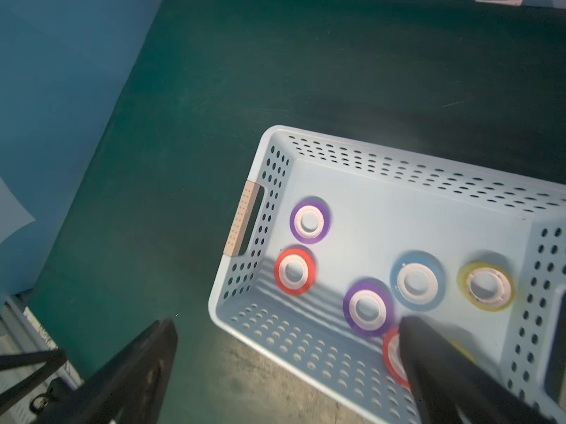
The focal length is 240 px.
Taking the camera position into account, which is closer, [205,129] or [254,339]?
[254,339]

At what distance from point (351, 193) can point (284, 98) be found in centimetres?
17.3

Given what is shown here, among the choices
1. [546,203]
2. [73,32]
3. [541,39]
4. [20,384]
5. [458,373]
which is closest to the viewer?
[458,373]

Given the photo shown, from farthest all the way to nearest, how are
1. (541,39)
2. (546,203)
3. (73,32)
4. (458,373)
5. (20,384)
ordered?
(73,32), (541,39), (20,384), (546,203), (458,373)

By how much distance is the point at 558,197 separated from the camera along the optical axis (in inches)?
7.17

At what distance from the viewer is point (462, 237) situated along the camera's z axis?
0.262 m

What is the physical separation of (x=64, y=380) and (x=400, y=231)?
1.933ft

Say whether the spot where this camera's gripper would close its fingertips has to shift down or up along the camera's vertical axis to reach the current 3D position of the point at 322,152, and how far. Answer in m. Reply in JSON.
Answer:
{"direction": "up", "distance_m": 0.112}

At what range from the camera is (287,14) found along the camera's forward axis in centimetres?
38.0

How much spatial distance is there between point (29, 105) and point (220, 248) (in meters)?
0.384

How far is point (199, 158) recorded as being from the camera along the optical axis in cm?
39.4

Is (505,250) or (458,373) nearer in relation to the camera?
(458,373)

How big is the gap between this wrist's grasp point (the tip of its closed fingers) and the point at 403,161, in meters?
0.198

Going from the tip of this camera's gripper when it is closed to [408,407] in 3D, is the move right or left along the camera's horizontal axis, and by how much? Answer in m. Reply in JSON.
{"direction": "right", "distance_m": 0.113}

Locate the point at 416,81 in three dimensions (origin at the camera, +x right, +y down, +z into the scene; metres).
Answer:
(0.170, -0.156, 0.301)

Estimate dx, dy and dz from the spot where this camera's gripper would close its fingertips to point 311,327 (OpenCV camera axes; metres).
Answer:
(0.034, 0.083, 0.198)

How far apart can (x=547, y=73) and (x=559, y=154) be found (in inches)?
3.46

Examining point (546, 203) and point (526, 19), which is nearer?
point (546, 203)

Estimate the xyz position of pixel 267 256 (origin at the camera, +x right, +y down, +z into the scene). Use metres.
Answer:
(-0.021, 0.056, 0.327)

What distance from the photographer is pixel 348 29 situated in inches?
13.45

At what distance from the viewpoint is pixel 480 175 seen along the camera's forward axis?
0.199 m

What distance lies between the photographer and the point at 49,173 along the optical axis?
436 mm

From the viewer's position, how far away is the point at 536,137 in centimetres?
25.4

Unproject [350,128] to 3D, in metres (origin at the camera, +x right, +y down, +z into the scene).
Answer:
(0.091, -0.106, 0.320)

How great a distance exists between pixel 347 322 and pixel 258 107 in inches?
12.25

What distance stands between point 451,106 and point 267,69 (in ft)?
0.864

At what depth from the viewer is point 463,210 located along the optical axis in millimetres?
265
